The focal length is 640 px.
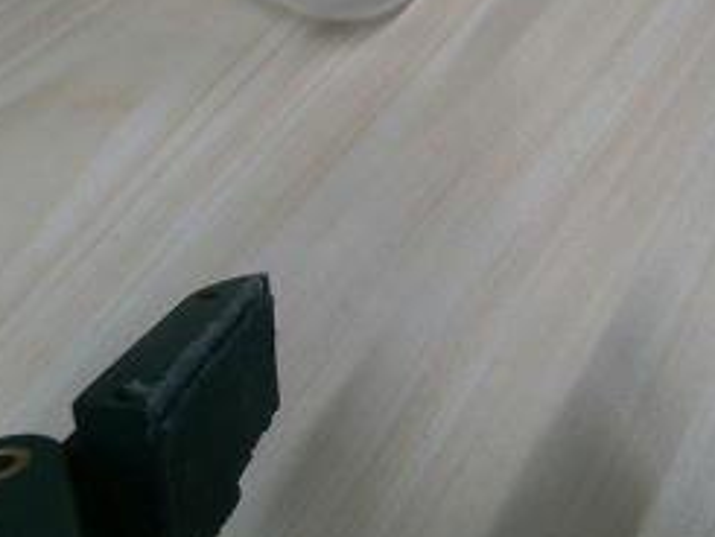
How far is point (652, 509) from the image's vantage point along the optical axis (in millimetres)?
111

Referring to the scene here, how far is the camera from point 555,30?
162mm

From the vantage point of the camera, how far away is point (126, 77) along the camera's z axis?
0.16 meters

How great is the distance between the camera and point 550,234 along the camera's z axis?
0.14 m

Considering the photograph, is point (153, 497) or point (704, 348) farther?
point (704, 348)

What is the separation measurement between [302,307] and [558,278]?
55mm

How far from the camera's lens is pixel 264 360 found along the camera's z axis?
91mm

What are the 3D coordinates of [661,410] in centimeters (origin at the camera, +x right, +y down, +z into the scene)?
(6.0, 2.8, 11.9)

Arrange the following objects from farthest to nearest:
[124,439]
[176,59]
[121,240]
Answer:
[176,59] → [121,240] → [124,439]

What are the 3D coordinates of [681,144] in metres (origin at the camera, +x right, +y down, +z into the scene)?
(0.079, -0.031, 0.145)

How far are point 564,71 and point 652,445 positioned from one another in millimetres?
94

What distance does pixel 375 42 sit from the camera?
6.43 inches

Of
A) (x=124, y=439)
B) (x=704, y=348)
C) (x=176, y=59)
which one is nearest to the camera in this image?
(x=124, y=439)

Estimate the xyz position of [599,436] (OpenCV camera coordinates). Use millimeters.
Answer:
(47, 33, 118)

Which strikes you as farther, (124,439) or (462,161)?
(462,161)

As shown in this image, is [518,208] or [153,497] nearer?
[153,497]

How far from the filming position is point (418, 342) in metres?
0.13

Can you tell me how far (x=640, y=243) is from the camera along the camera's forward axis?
5.29 inches

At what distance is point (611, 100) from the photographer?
152mm

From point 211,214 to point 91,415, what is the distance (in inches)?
3.25

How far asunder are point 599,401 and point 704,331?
0.03 meters

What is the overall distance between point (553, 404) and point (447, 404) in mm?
21
